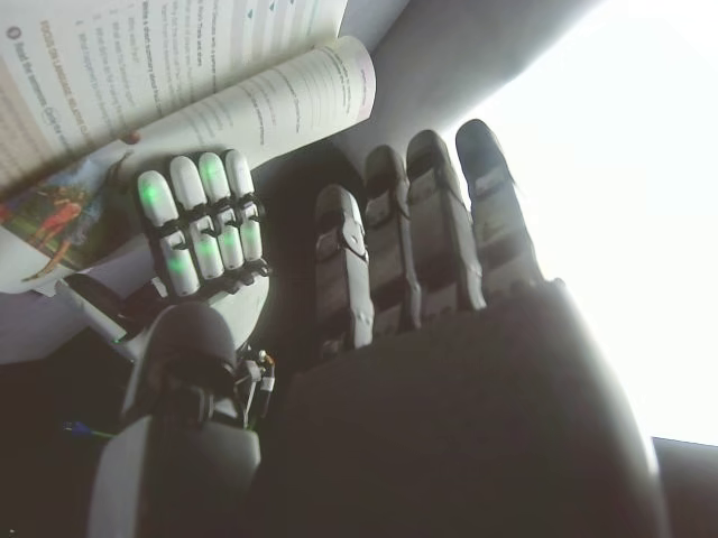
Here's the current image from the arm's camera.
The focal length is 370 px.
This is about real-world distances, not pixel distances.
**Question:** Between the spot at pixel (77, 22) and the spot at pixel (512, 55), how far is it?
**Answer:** 34.7 cm

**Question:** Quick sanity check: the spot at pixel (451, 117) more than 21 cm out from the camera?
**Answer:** Yes

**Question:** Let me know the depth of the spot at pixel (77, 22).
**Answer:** 12.6 cm

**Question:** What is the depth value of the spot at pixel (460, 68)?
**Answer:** 38.5 cm

